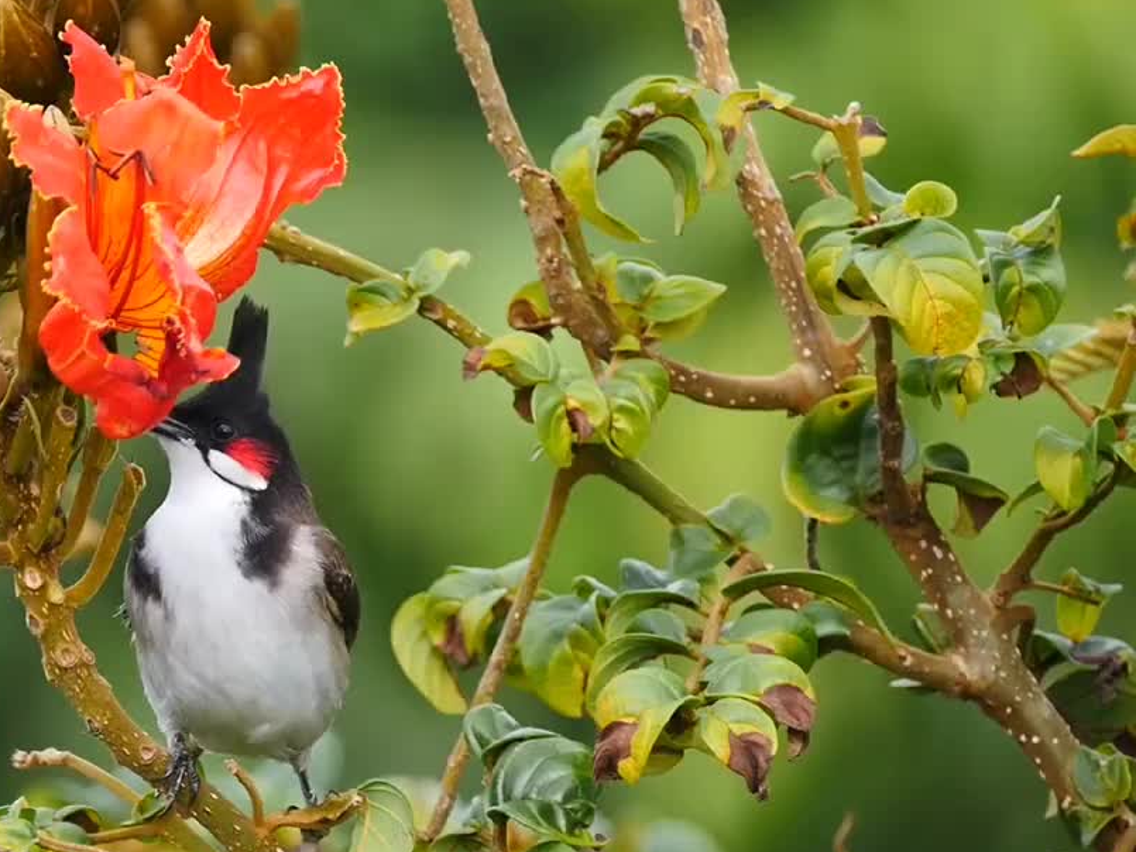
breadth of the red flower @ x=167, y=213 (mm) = 68
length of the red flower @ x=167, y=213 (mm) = 97
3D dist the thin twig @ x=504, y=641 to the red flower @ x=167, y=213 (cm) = 22.0
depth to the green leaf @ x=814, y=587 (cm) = 104.7
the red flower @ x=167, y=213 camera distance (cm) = 94.1
